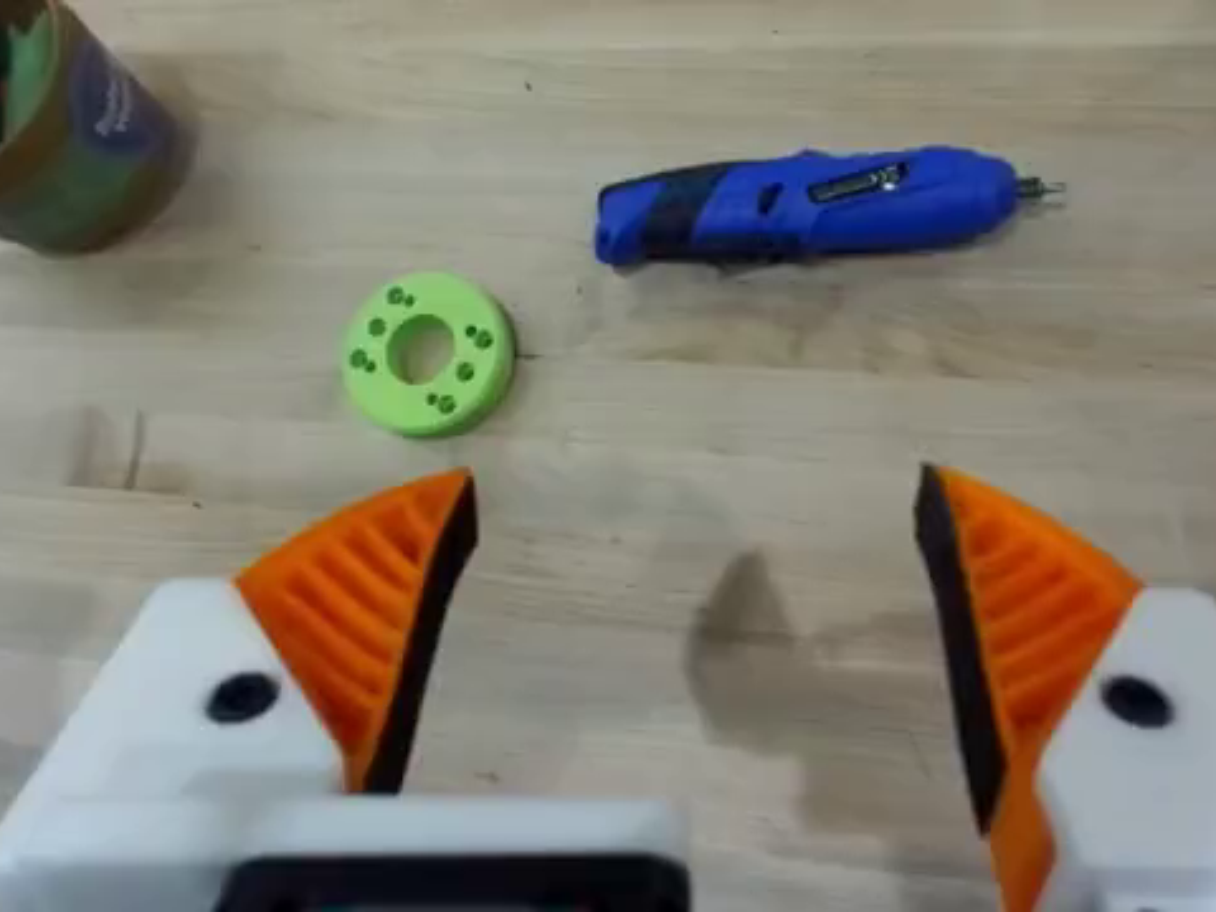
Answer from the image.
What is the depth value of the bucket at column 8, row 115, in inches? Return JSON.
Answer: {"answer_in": 19.1}
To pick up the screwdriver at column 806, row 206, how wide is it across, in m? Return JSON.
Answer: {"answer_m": 0.050}
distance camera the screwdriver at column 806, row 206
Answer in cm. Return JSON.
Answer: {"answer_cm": 44.1}
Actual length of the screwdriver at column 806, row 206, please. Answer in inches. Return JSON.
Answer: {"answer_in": 8.8}
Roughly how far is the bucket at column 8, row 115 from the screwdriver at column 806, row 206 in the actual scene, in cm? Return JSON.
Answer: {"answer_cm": 41.8}
